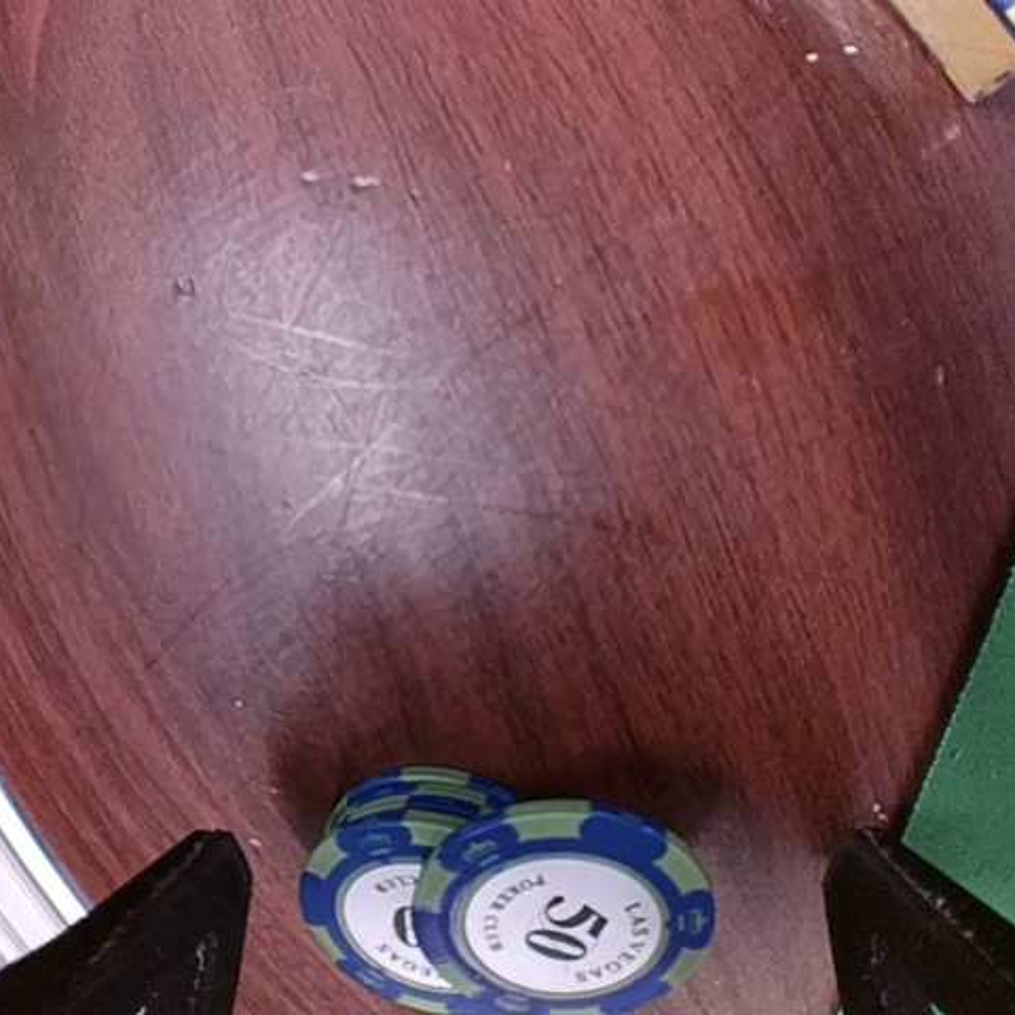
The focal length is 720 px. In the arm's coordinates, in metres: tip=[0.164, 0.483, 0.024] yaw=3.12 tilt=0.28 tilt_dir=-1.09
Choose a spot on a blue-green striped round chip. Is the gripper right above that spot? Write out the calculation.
Blue-green striped round chip: at (569, 908)
Going straight down, the gripper lands at: (538, 886)
Offset right in the picture: about 0.006 m
Offset up in the picture: about 0.005 m, ignoring height (the point only appears below the landing spot because of the viewpoint)
Picture right, in the arm's axes = (cos(yaw), sin(yaw)) = (cos(3.12), sin(3.12)) = (-1.000, 0.022)
Picture up, in the arm's axes = (-sin(yaw), cos(yaw)) = (-0.022, -1.000)
Move = offset right * picture right + offset up * picture up = 0.006 * (-1.000, 0.022) + 0.005 * (-0.022, -1.000) = (-0.006, -0.005) m
Goal = tip + move = (0.164, 0.483) + (-0.006, -0.005) = (0.158, 0.478) m
Length of the move = sqrt((-0.006)^2 + (-0.005)^2) = 0.008 m
Lined up (within 0.02 m)? 0.008 < 0.02, so yes
